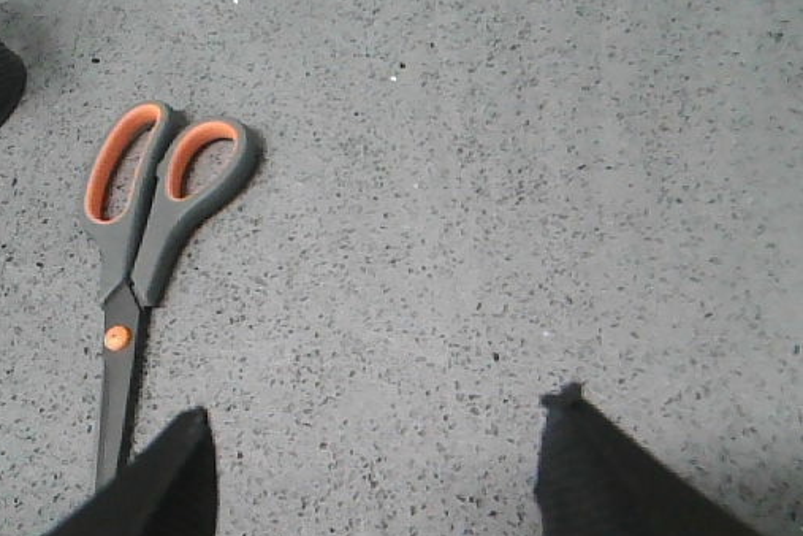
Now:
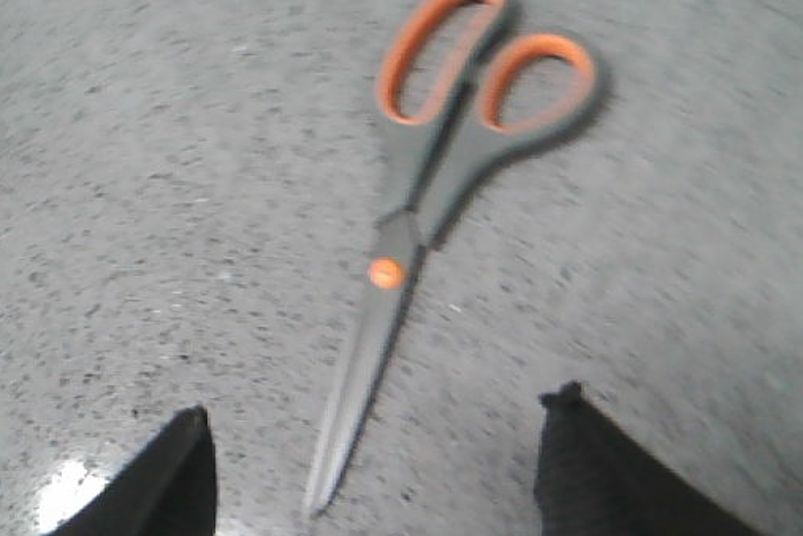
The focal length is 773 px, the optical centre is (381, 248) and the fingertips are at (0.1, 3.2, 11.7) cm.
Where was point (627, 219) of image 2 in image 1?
[296, 226]
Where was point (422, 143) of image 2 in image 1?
[127, 230]
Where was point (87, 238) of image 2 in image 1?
out of view
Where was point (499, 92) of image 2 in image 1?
[179, 175]
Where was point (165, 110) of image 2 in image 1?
out of view
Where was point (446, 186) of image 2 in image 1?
[152, 254]
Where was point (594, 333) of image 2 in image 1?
[292, 313]
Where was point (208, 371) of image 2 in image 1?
out of view
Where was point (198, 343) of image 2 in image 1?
out of view
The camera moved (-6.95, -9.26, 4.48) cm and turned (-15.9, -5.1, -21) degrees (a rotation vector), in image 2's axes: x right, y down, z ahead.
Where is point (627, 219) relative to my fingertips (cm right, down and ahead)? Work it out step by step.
Match in image 1: (296, 226)
Lens distortion: small
With the camera's turn undone = (296, 226) rotated by (15.9, 5.1, 21) degrees = (416, -9)
Shift in y = -9 - 219 = -228 px
Pixels from centre = -9 - 248 = -257 px
Depth = (focal length * move down - pixels from centre * move ahead) / shift = (773 * (-9.26) - (-257) * 4.48) / (-228) = (-7157.98 - (-1151.36)) / (-228) = -6006.62 / (-228) = 26.3 cm
Right of the camera = (x - centre x) * depth / focal length = (627 - 381) * 26.3 / 773 = 8.4 cm
Down from the camera = (y - centre y) * depth / focal length = (219 - 248) * 26.3 / 773 = -1.0 cm
Offset = (right, down, depth) - fingertips = (8.4, -1.0, 26.3) - (0.1, 3.2, 11.7) = (8.3, -4.2, 14.6) cm
Would closing now pinch that exact spot? no
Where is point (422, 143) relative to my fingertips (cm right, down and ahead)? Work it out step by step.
Match in image 1: (127, 230)
Lens distortion: small
With the camera's turn undone = (127, 230) rotated by (15.9, 5.1, 21) degrees = (251, -67)
Shift in y = -67 - 143 = -210 px
Pixels from centre = -67 - 248 = -315 px
Depth = (focal length * move down - pixels from centre * move ahead) / shift = (773 * (-9.26) - (-315) * 4.48) / (-210) = (-7157.98 - (-1411.2)) / (-210) = -5746.78 / (-210) = 27.4 cm
Right of the camera = (x - centre x) * depth / focal length = (422 - 381) * 27.4 / 773 = 1.5 cm
Down from the camera = (y - centre y) * depth / focal length = (143 - 248) * 27.4 / 773 = -3.7 cm
Offset = (right, down, depth) - fingertips = (1.5, -3.7, 27.4) - (0.1, 3.2, 11.7) = (1.4, -6.9, 15.7) cm
Would closing now pinch that exact spot? no
